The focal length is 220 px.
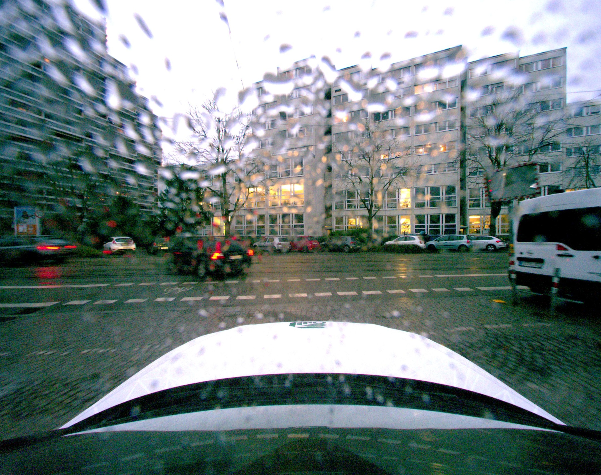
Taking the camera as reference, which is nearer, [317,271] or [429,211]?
[317,271]

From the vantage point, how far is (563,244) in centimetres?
478

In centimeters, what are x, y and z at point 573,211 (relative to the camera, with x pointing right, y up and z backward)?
(552, 51, -461)

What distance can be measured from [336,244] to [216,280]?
13.9 meters

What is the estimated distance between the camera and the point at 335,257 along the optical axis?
1539cm

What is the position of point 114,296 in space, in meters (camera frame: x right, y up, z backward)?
(-5.34, -1.69, -6.33)

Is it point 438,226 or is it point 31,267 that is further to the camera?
point 438,226

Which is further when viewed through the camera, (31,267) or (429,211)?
(429,211)

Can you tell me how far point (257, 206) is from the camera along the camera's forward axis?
30.5 meters

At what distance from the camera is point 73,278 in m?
8.59

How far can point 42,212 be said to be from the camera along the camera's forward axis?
668 inches

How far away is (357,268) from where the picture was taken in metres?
10.4

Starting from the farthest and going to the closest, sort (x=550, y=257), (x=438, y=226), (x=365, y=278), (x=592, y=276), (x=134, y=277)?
(x=438, y=226) > (x=134, y=277) > (x=365, y=278) > (x=550, y=257) > (x=592, y=276)

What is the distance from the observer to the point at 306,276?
28.3 ft

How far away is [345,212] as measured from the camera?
108 feet

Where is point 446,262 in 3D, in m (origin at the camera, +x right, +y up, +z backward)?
(7.72, -1.40, -12.26)

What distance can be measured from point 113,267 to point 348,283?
11.5 metres

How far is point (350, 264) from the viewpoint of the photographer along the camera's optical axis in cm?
1180

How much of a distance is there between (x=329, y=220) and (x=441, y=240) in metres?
16.4

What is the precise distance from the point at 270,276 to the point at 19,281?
8.84 metres

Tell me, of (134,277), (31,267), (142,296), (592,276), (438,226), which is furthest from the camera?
(438,226)

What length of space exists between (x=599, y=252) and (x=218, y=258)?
9.22 m

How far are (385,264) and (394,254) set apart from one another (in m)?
6.66
